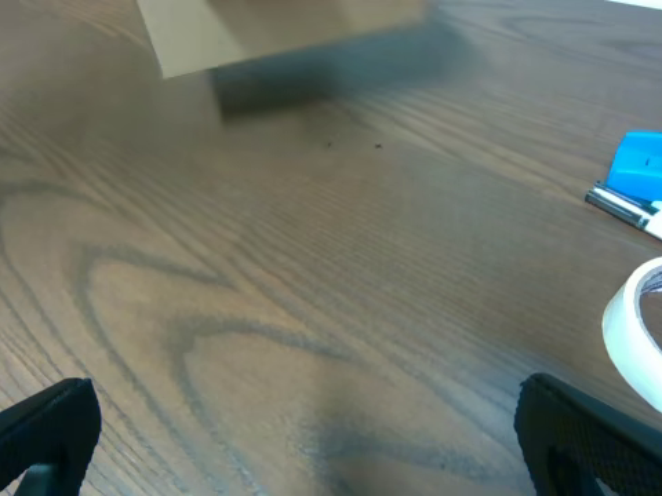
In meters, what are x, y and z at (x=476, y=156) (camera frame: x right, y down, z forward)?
(0.107, -0.068, 0.339)

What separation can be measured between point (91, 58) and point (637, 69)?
20.94 inches

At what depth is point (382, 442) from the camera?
0.678 feet

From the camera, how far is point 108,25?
50.6 centimetres

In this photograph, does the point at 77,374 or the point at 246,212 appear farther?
the point at 246,212

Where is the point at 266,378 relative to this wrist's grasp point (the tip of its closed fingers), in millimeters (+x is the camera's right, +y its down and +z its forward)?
(-26, 32, 132)

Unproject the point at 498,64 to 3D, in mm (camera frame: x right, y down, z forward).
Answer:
(156, -172, 426)

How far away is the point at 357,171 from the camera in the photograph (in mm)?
329

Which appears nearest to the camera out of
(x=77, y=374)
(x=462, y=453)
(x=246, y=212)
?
(x=462, y=453)

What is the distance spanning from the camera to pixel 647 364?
0.702 ft

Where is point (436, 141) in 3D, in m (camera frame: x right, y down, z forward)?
(0.081, -0.083, 0.351)

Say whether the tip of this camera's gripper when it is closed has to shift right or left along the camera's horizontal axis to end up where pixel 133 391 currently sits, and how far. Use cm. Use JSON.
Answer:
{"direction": "left", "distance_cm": 9.4}

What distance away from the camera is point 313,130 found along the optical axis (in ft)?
1.192

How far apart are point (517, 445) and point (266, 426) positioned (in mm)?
115

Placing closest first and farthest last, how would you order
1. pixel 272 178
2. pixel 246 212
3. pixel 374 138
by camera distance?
pixel 246 212 < pixel 272 178 < pixel 374 138

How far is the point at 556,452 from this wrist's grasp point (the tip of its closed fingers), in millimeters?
48

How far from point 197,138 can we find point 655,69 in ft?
1.339

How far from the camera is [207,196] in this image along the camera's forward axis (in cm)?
31.5

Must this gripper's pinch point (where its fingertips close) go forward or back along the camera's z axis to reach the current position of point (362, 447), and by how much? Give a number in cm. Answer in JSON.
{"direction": "forward", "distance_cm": 11.0}

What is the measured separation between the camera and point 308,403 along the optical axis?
21.8 centimetres

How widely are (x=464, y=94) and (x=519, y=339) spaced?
238mm

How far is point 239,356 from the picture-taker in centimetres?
23.4

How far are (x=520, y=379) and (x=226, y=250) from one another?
18.1cm

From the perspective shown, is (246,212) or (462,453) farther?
(246,212)

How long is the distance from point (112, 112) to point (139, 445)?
11.84 inches

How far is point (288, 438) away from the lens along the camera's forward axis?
0.207m

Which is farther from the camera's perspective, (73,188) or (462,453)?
(73,188)
